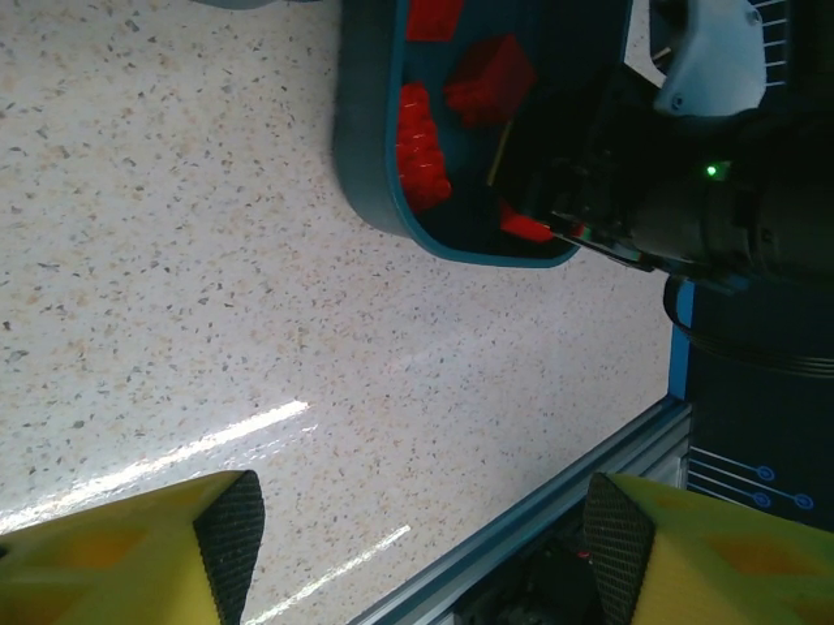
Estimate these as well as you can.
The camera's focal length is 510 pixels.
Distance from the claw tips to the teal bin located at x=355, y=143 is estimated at 18 cm.
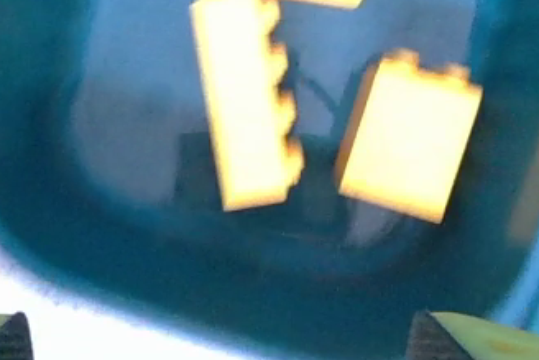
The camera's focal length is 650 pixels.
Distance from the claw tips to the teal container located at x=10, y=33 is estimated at 13 cm.
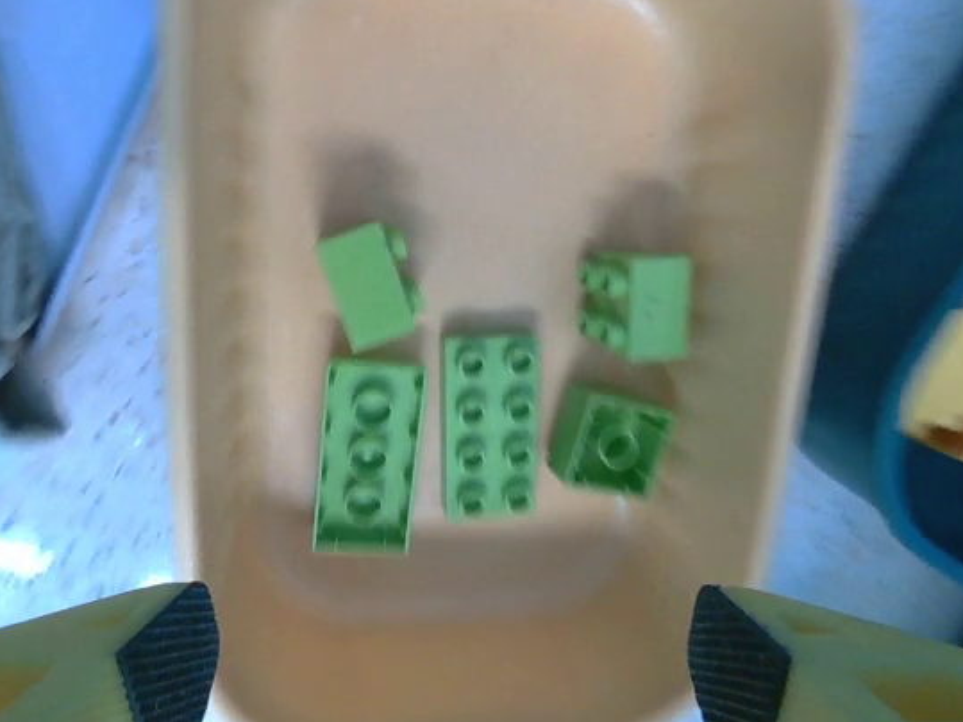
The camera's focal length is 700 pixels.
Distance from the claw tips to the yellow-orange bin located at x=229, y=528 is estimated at 13 cm.
